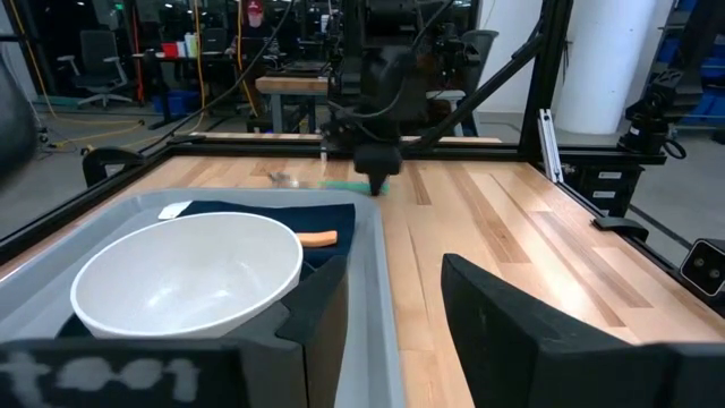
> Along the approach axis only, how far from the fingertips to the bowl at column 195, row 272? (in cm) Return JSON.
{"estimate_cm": 18.1}
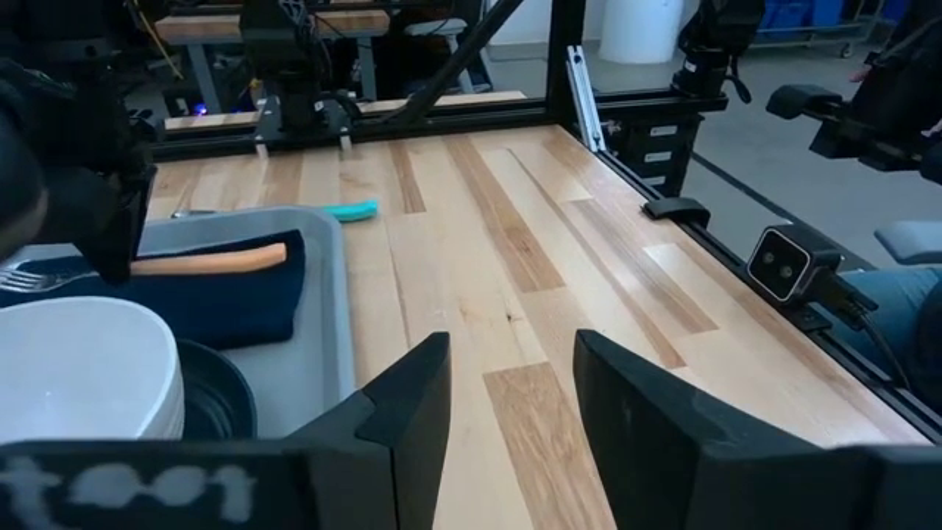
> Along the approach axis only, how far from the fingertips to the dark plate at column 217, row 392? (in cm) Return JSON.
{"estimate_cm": 13.9}
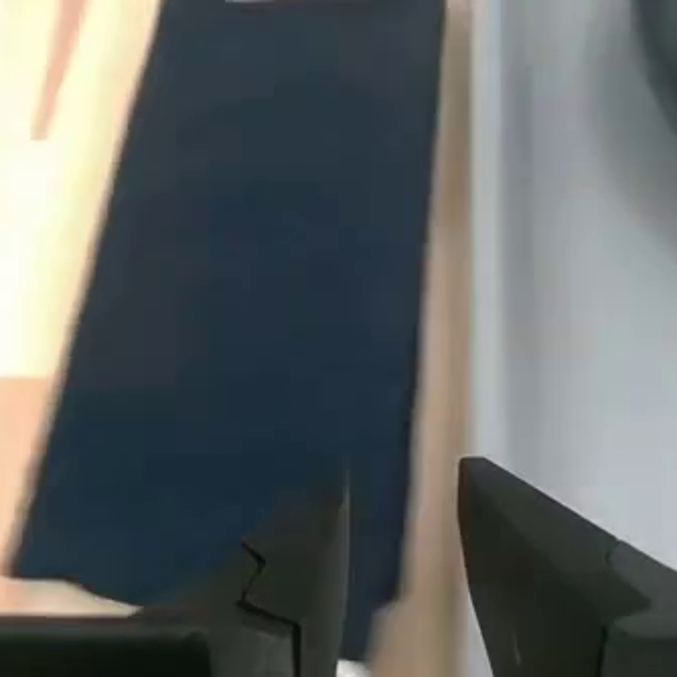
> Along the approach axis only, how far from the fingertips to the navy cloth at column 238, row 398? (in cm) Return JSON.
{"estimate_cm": 9.7}
